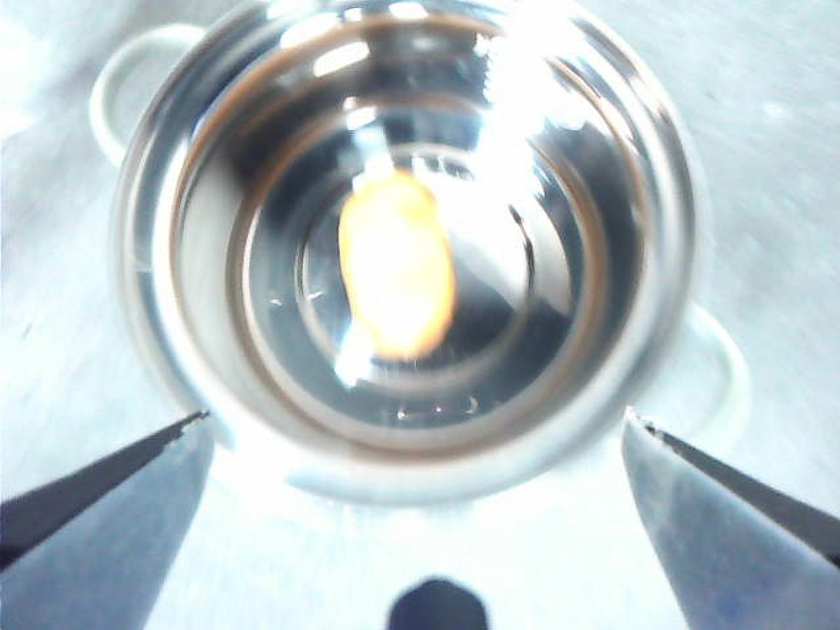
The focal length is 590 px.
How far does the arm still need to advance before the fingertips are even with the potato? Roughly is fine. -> 5 inches
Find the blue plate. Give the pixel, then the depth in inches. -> Not in this picture
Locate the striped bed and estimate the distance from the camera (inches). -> Not found
